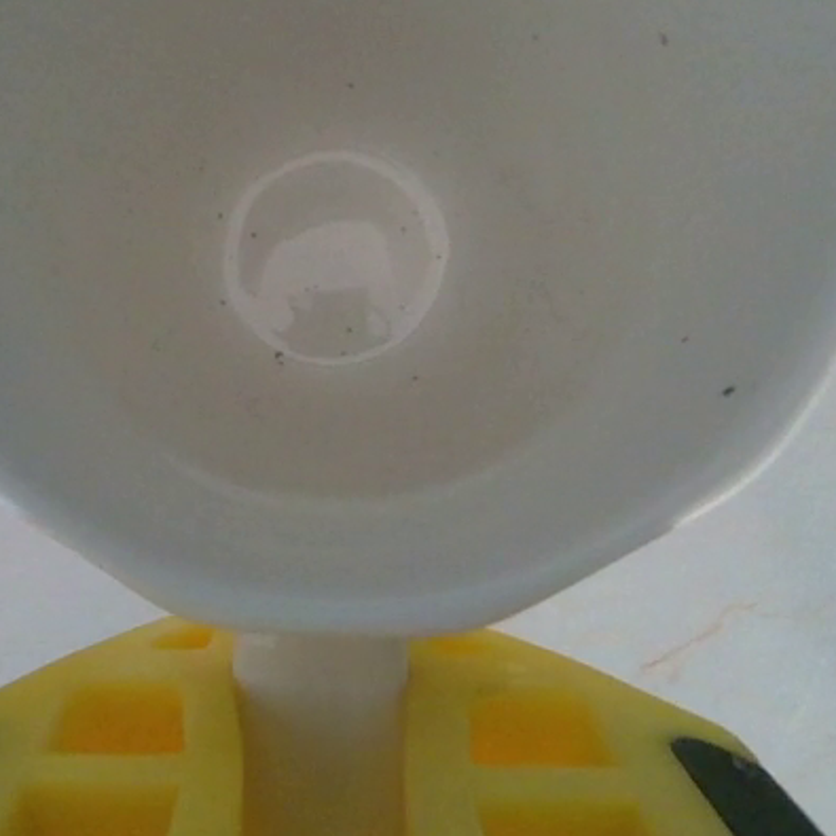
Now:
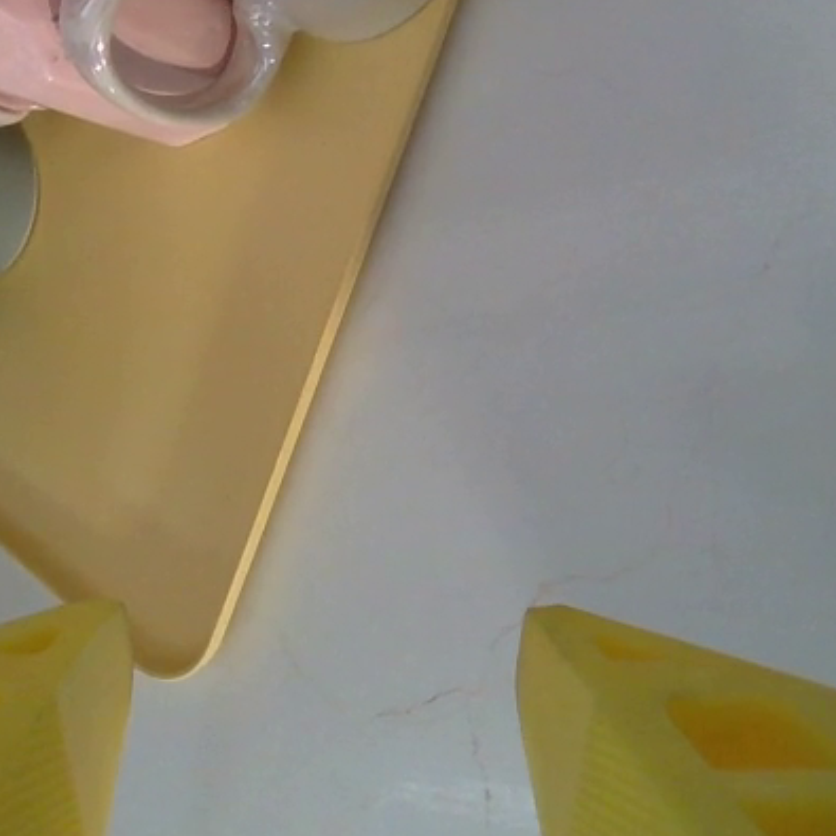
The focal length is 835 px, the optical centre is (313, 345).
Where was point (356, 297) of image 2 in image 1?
out of view
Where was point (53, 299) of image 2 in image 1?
out of view
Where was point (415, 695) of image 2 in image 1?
out of view
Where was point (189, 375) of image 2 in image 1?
out of view
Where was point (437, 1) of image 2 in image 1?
out of view
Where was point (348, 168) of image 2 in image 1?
out of view
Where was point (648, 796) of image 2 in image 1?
on the gripper
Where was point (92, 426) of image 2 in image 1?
out of view
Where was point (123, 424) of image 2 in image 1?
out of view
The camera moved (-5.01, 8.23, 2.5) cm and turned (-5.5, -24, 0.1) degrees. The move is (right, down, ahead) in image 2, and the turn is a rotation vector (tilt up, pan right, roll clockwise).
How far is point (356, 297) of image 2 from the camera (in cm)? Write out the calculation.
In image 1: out of view, so can't triangulate
Estimated depth ≈ 29.7 cm
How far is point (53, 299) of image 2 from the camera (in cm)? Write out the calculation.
In image 1: out of view, so can't triangulate
Estimated depth ≈ 38.0 cm
